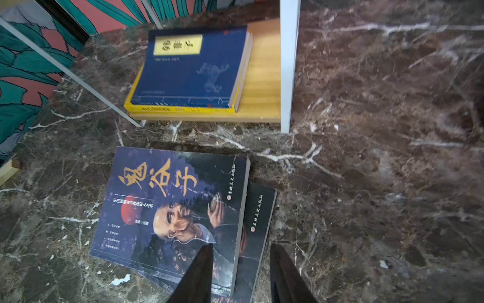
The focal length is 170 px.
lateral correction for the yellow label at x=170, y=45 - Left.
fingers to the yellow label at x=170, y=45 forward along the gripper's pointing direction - 27.8 cm.
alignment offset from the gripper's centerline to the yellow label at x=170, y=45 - Left by 12.3 cm; up by 11.6 cm.
